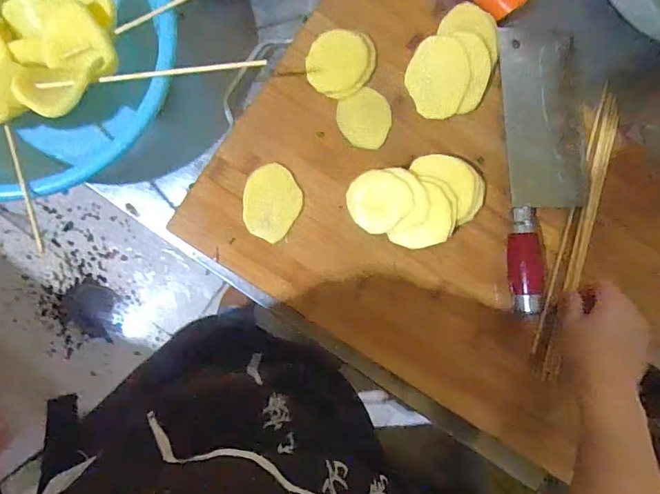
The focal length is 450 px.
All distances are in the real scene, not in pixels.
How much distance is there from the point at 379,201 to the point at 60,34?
0.331m

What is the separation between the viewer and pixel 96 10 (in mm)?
396

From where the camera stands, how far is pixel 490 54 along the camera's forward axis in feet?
1.542

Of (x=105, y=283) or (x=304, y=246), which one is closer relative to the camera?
(x=304, y=246)

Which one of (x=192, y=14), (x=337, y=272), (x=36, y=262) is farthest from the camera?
(x=36, y=262)

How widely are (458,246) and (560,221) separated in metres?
0.117

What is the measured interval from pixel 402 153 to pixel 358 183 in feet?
0.183

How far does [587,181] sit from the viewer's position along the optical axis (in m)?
0.492

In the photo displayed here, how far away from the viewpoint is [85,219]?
1.318 metres

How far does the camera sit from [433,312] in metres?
0.474

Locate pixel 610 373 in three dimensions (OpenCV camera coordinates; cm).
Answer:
(24.5, 11.1, 39.7)

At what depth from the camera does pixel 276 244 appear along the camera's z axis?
45.8 cm

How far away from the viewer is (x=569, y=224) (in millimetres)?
490

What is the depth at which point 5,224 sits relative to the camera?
128.8cm

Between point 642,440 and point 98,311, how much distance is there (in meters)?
1.323

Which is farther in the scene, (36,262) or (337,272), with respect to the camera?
(36,262)

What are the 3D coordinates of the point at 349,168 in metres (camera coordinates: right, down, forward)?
(0.020, -0.081, 0.464)

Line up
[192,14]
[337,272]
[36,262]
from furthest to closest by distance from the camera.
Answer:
1. [36,262]
2. [192,14]
3. [337,272]

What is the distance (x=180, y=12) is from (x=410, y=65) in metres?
0.259

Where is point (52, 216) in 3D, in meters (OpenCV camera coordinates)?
(-0.790, -0.086, 1.296)

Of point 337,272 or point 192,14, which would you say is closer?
point 337,272

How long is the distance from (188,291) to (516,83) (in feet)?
3.587

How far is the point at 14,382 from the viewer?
127.2 cm
